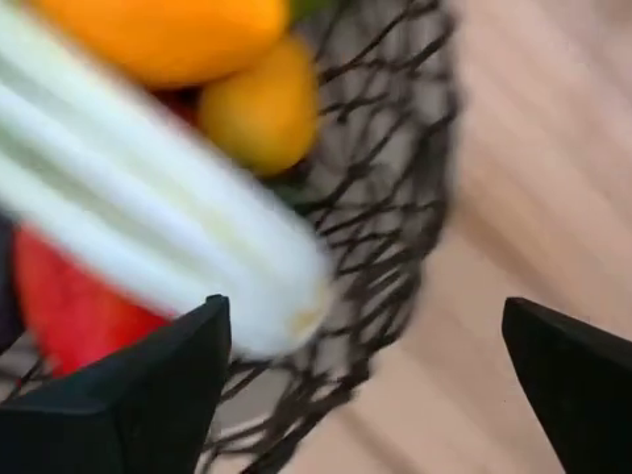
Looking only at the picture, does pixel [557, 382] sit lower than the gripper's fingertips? Yes.
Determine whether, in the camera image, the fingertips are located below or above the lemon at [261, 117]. Below.
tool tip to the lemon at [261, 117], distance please 105mm.
